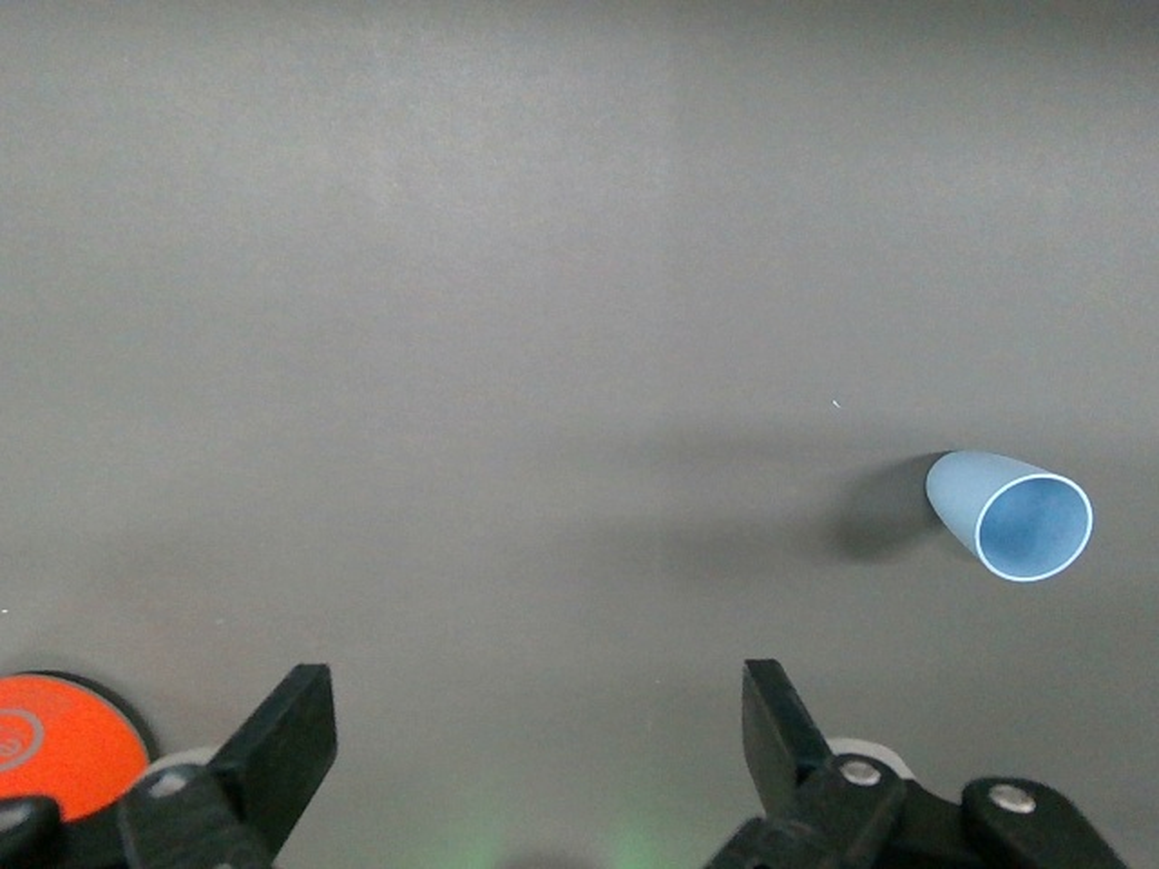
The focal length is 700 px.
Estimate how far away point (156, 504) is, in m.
0.577
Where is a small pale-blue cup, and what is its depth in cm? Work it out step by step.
Location: (1024, 516)
Endpoints: (986, 565), (1025, 464)
Apparent size = √((1025 - 986)² + (565 - 464)²) = 108 px
Real size ≈ 7.9 cm
Depth = focal length × real size / apparent size = 700 × 7.9 / 108 = 51.2 cm
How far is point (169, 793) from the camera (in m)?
0.103
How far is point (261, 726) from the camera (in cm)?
12.3
